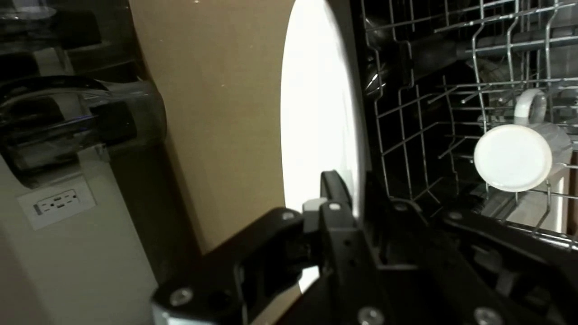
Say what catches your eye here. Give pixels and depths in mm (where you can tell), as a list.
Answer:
- counter [216, 113]: 464 mm
- plate [311, 103]

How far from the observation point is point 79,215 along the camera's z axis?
726mm

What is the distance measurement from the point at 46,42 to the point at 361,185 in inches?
25.10

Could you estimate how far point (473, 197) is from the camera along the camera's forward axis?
0.578 meters

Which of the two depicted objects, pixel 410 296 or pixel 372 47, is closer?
pixel 410 296

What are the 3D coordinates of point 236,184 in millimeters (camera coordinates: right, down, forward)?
(-83, 32, 500)

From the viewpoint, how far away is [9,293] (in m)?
0.671

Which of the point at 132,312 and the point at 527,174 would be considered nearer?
the point at 527,174

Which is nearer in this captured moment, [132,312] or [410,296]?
[410,296]

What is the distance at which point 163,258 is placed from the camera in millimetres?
851

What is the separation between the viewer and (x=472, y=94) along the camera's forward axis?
0.481m

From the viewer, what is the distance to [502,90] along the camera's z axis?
450mm

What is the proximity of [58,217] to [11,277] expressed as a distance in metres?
0.140

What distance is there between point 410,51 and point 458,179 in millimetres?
249

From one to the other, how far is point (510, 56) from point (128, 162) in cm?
74.1

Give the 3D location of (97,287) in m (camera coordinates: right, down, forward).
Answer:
(-0.453, 0.290, 0.774)

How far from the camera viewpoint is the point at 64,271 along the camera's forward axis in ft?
2.381

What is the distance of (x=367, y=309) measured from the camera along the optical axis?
7.1 cm
